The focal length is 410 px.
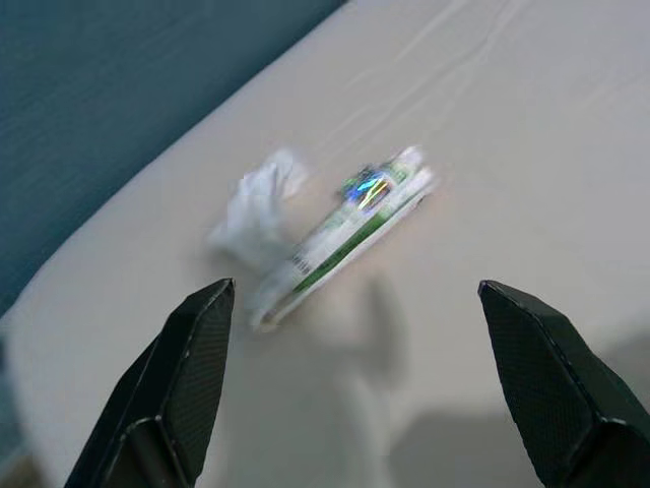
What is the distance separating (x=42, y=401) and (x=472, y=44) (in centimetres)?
38.5

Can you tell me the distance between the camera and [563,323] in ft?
0.266

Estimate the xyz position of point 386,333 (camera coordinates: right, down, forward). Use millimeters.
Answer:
(34, 53, 224)

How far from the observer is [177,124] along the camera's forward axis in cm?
34.0

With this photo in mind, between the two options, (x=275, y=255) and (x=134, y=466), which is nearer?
(x=134, y=466)

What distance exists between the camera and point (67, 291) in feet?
0.905

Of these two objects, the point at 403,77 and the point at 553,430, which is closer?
the point at 553,430

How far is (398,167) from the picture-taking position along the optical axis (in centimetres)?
26.4

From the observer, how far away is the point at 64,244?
305mm

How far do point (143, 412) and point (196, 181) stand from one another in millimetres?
277

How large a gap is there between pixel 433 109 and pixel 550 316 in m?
0.250

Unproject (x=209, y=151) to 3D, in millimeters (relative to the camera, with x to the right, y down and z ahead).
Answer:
(-95, -70, 338)

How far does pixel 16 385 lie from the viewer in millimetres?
241

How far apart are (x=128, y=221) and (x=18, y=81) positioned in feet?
0.354

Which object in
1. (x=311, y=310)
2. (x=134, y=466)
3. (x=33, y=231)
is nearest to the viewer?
(x=134, y=466)

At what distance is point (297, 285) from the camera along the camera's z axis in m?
0.245

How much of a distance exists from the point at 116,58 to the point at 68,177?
93mm

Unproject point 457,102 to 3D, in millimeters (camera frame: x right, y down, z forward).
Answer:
(98, -99, 301)

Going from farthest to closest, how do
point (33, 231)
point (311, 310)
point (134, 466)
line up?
point (33, 231) > point (311, 310) > point (134, 466)

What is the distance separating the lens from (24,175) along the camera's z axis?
0.277 m

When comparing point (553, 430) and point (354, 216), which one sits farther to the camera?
point (354, 216)

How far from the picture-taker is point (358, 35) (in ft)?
1.217

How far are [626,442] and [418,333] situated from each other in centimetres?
16.1
